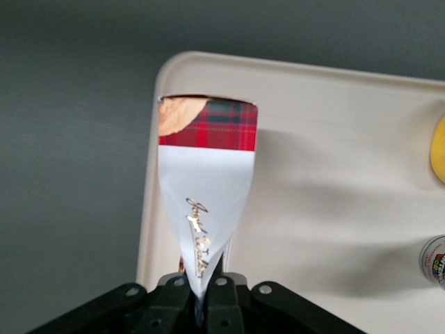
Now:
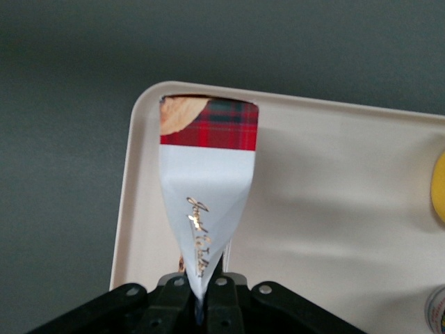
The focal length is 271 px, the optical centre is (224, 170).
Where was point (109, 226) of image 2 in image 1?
[138, 187]
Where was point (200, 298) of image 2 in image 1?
moved
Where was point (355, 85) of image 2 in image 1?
[363, 55]
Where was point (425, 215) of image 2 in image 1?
[423, 175]
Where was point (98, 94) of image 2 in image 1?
[124, 66]
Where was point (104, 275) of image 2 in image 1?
[135, 230]
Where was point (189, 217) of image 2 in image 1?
moved
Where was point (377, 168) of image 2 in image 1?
[381, 133]
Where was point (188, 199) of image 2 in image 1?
moved
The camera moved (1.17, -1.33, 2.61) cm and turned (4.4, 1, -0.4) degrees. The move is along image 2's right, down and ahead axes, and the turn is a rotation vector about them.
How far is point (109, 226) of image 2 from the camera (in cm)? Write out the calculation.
In image 1: (138, 187)
Lens distortion: small
Without the rotation = (138, 187) rotated by (-4.4, -1, 0.4) degrees = (132, 208)
Disparity in x = 132 - 109 = 23 px
Pixels from centre = 132 - 224 = -92 px
Depth = (focal length × move right - pixels from centre × move ahead) / disparity = (271 × 1.17 - (-92) × 2.61) / 23 = (317.07 - (-240.12)) / 23 = 557.19 / 23 = 24.2 cm
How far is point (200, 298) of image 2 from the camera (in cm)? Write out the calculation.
In image 1: it moved, so can't triangulate
Estimated depth ≈ 11.6 cm
